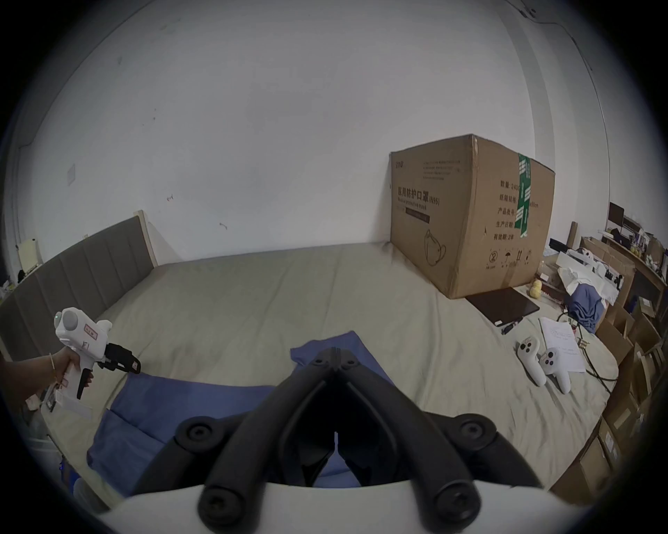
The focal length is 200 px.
(1) Is the spot at (x=187, y=217) more distant from the camera than 230 cm? True or false?
Solution: false
(2) What's the camera's distance to the spot at (x=469, y=303) in centimeters? Answer in a sentence.
Solution: Its depth is about 52.1 cm.
(3) Tell me the distance from the viewpoint to the spot at (x=483, y=304). In centimeters, please. Tell me briefly.
Solution: Approximately 50.4 cm.
(4) I'd like the distance from the camera to the spot at (x=415, y=331). In centimeters, please. Tell me briefly.
Solution: 44.1 cm, roughly.
(5) Depth comparison between the spot at (x=199, y=264) and the spot at (x=427, y=395): which is farther? Answer in a sentence.
Solution: My answer is the spot at (x=199, y=264).
(6) Please compute the straight-line distance between the spot at (x=415, y=331) and the spot at (x=469, y=303). In centimeters, please. Tell me briefly.
Solution: 24.5 cm or so.
